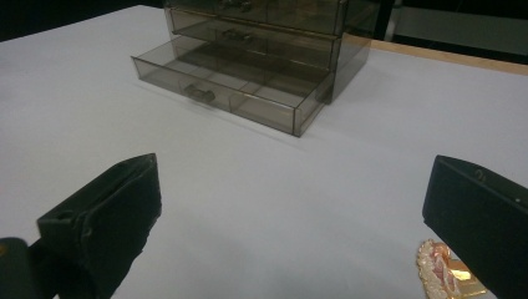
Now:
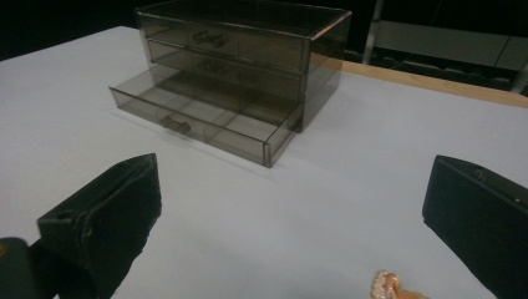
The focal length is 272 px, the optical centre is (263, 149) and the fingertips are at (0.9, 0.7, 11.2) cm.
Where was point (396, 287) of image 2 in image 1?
[446, 256]
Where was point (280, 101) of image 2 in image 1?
[309, 71]
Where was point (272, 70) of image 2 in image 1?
[302, 35]
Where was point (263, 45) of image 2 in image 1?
[294, 7]
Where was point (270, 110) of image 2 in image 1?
[298, 80]
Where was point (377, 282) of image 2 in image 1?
[424, 251]
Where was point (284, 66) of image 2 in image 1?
[316, 30]
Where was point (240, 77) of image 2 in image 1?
[268, 46]
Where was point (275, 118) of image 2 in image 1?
[302, 90]
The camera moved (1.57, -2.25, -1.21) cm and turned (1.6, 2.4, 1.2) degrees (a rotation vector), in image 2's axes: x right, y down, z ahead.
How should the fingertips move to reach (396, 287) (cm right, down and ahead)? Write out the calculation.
Match in image 1: (446, 256)
Lens distortion: small
With the camera's turn undone = (446, 256) rotated by (-1.6, -2.4, -1.2) degrees = (434, 258)
Shift in x = 434 - 396 = 38 px
Pixels from centre = 434 - 263 = 171 px
Depth = (focal length × move right - pixels from centre × move ahead) / shift = (272 × 1.57 - 171 × (-1.21)) / 38 = (427.04 - (-206.91)) / 38 = 633.95 / 38 = 16.7 cm
Right of the camera ≈ 8.3 cm
Down from the camera ≈ 8.6 cm
Offset = (right, down, depth) - fingertips = (8.3, 8.6, 16.7) - (0.9, 0.7, 11.2) = (7.4, 7.9, 5.5) cm
Between the fingers? no
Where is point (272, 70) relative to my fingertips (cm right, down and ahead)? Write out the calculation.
Match in image 1: (302, 35)
Lens distortion: small
With the camera's turn undone = (302, 35) rotated by (-1.6, -2.4, -1.2) degrees = (288, 44)
Shift in y = 44 - 70 = -26 px
Pixels from centre = 44 - 149 = -105 px
Depth = (focal length × move down - pixels from centre × move ahead) / shift = (272 × (-2.25) - (-105) × (-1.21)) / (-26) = (-612 - 127.05) / (-26) = -739.05 / (-26) = 28.4 cm
Right of the camera = (x - centre x) × depth / focal length = (272 - 263) × 28.4 / 272 = 0.9 cm
Down from the camera = (y - centre y) × depth / focal length = (70 - 149) × 28.4 / 272 = -8.2 cm
Offset = (right, down, depth) - fingertips = (0.9, -8.2, 28.4) - (0.9, 0.7, 11.2) = (0.0, -8.9, 17.2) cm
Between the fingers? no
